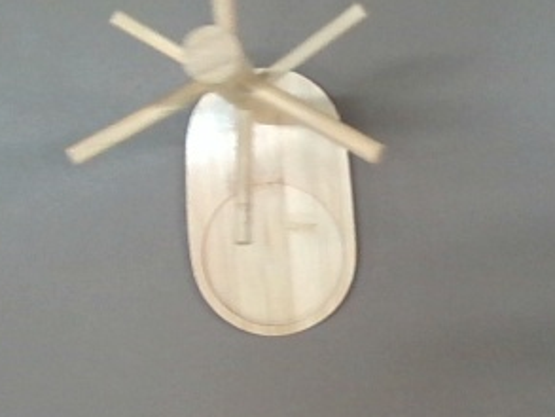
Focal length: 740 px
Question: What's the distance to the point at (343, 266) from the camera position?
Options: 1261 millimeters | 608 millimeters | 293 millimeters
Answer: 608 millimeters

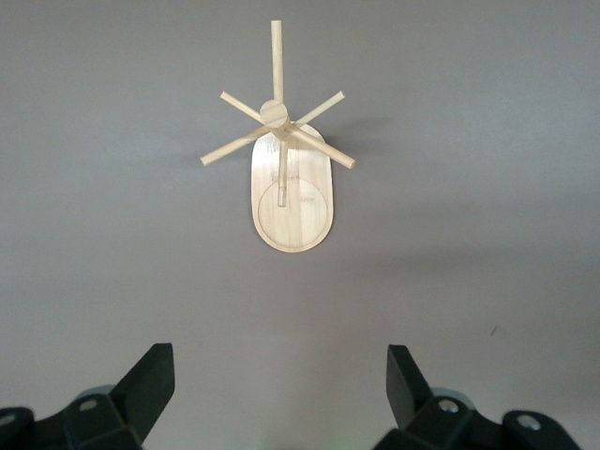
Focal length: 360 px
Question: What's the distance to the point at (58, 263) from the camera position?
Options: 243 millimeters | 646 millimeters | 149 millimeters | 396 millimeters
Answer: 646 millimeters

